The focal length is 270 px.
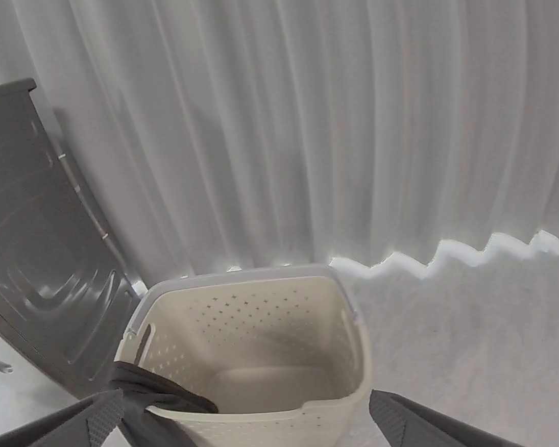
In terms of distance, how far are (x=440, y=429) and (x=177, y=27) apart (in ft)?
2.560

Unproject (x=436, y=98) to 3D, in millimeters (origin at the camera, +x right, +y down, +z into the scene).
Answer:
(412, -331, 627)

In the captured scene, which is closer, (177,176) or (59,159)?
(59,159)

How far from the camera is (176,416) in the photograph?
0.280 meters

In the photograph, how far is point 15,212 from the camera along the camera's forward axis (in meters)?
0.370

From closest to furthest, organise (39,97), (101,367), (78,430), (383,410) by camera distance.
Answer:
(78,430)
(383,410)
(39,97)
(101,367)

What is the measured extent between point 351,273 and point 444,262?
0.359 metres

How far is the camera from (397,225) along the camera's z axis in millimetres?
833

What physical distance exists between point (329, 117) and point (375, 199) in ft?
0.886

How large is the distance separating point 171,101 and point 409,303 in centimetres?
91.4

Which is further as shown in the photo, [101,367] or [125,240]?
[125,240]

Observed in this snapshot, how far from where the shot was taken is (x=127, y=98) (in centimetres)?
57.7

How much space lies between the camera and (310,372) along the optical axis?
0.623 m

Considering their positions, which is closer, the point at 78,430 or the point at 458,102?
the point at 78,430

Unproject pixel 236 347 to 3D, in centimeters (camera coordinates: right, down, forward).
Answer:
(-10.0, 30.1, 59.5)

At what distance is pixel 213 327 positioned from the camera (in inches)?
21.75

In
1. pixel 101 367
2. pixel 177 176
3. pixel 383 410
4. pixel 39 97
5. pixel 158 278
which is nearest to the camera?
pixel 383 410

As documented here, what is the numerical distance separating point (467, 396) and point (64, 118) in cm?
128.3

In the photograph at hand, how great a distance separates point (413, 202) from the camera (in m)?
0.793

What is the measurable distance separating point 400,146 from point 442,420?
740 millimetres

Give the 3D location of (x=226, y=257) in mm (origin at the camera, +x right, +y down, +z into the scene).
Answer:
(-195, 128, 972)

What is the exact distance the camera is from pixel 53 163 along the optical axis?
1.597 ft

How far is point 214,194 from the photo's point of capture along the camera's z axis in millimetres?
821
